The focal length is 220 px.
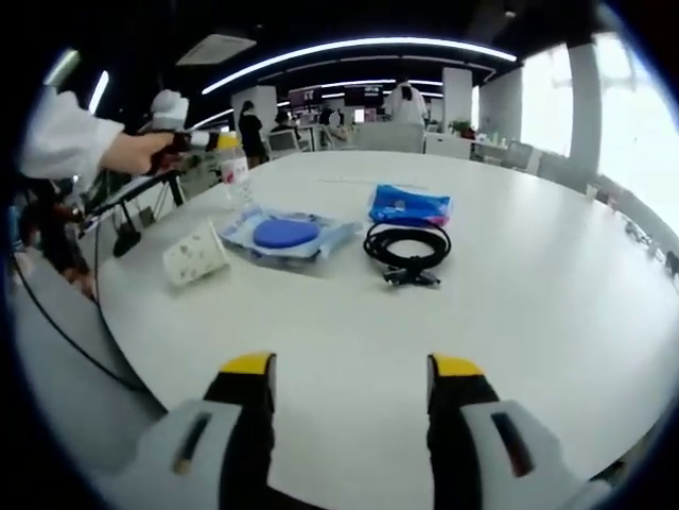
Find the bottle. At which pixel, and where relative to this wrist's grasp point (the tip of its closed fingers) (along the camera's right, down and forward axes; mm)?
(234, 174), offset (-252, -231, 276)

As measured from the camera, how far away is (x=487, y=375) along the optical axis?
0.131 meters

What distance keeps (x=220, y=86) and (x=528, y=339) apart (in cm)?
649.9

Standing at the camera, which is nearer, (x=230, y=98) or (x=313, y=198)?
(x=313, y=198)

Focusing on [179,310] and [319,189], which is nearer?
[179,310]

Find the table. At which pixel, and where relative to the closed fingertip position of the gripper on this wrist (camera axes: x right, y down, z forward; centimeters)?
(509, 276), offset (18.8, -3.2, 9.4)

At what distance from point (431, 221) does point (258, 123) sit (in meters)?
3.647

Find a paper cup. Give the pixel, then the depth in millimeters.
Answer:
[193,254], 220 millimeters

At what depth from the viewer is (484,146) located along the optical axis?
8.590 feet

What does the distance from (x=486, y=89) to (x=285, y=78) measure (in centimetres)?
517.6

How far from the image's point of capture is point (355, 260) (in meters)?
0.267

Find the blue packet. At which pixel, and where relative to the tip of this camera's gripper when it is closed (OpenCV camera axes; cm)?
(411, 204), offset (9.6, -14.6, 23.6)

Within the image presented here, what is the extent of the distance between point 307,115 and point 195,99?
3.691 m

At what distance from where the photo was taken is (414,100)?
2036mm

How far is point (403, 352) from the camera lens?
0.162 meters

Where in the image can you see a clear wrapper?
(286, 233)

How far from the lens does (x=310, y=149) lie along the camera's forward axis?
325.8 centimetres

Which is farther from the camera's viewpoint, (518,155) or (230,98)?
(230,98)

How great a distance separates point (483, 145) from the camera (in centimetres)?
243.6

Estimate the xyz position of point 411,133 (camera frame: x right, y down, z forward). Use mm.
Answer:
(392, -780, 1201)

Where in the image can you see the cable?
(407, 245)

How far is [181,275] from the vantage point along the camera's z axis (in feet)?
0.712

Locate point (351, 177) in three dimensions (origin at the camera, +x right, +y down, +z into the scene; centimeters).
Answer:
(0.8, -21.8, 58.2)
